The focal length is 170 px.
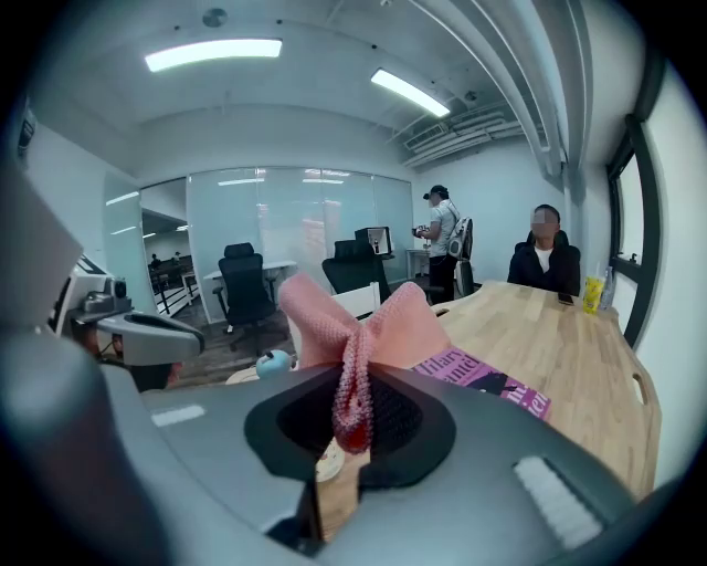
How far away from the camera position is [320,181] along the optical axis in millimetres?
2630

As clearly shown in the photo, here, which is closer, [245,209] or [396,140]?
[245,209]

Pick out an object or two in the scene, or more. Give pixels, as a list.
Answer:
- cloth [363, 326]

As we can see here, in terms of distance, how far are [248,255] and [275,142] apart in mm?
1989

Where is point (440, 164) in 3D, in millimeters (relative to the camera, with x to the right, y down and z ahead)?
(1805, -2493, 2945)

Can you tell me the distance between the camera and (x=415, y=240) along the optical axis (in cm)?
386.7

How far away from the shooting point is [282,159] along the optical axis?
223.0 centimetres

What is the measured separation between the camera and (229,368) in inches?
49.14

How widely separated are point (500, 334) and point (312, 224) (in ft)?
9.24

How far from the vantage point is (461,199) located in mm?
2763

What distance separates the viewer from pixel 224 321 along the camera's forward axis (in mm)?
2199

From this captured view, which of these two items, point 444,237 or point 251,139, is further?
point 251,139

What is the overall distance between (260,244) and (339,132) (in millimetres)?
2547

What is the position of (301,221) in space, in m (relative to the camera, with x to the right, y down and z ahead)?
(-0.917, -0.965, 2.606)

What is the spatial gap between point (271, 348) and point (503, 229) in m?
3.77

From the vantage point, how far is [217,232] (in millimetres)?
1999

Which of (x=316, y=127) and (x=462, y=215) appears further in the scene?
(x=462, y=215)

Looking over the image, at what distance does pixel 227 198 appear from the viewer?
77.91 inches
